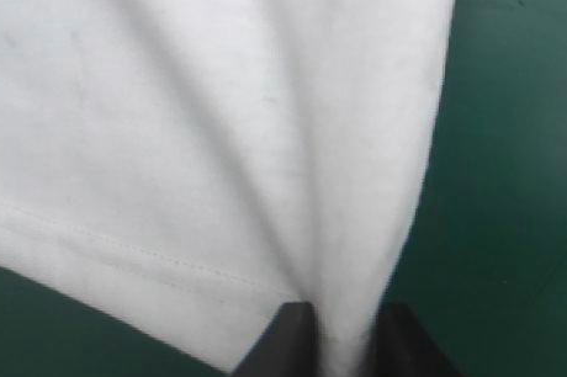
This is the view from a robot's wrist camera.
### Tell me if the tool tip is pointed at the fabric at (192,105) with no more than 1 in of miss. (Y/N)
N

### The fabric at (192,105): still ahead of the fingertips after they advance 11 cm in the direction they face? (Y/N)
N

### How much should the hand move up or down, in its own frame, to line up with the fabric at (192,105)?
1.4 in up

